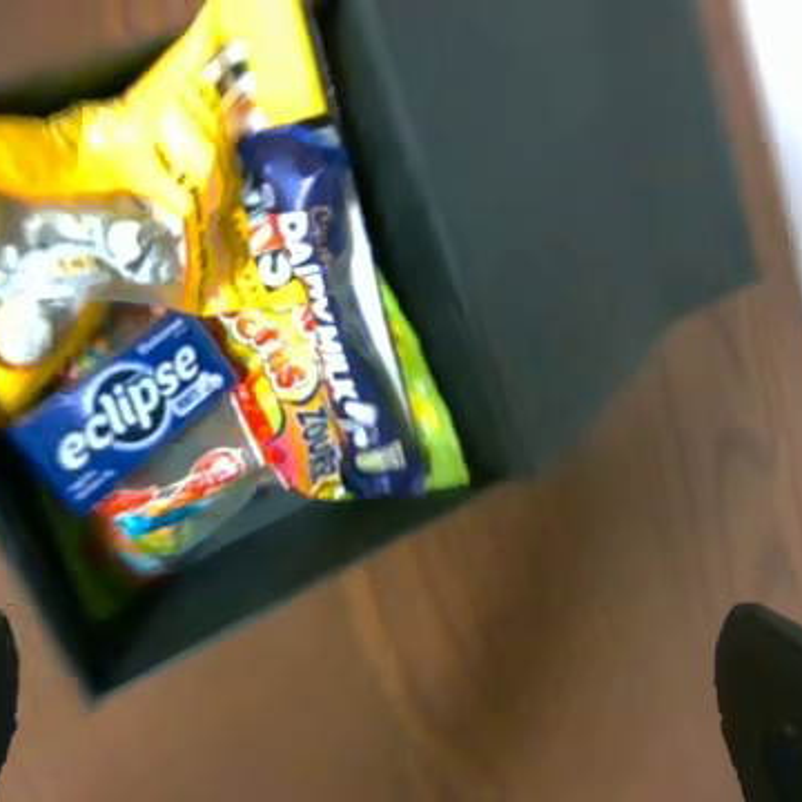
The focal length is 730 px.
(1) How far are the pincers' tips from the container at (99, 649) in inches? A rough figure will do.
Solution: 8
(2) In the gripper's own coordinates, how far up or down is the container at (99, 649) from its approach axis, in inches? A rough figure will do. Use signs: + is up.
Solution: -5
